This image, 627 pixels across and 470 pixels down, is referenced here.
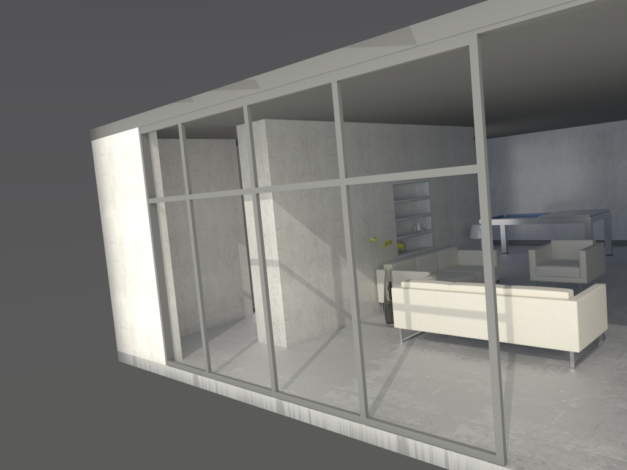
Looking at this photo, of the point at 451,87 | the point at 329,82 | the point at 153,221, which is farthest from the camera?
the point at 153,221

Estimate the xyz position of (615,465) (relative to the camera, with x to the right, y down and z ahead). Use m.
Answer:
(1.71, 1.31, 3.08)

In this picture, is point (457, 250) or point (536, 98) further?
point (457, 250)

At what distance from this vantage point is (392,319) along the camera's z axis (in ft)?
21.6

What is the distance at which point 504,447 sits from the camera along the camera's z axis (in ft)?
10.4

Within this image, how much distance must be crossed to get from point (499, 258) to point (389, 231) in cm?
436

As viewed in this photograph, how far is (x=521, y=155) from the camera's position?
40.0 feet

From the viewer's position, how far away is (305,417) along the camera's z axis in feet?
14.2

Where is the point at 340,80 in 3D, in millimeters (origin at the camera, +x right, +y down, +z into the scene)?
(185, -1048, 3679)

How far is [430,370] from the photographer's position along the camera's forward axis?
192 inches

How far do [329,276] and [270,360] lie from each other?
82.5 inches

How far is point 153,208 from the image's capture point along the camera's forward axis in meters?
5.63

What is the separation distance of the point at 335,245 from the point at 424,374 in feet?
7.28

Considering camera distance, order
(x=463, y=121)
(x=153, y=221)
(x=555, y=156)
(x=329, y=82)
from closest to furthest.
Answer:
(x=329, y=82) < (x=153, y=221) < (x=463, y=121) < (x=555, y=156)

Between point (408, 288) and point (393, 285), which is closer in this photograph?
point (408, 288)

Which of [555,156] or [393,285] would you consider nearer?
[393,285]

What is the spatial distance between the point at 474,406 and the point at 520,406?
0.32m

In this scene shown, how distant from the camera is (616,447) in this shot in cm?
328

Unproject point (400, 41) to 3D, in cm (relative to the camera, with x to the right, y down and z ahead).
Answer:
(53, -117, 330)

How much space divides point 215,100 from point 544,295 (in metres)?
3.30

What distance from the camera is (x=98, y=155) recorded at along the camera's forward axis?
20.4 feet

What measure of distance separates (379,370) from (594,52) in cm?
312

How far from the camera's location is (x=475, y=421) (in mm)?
3790
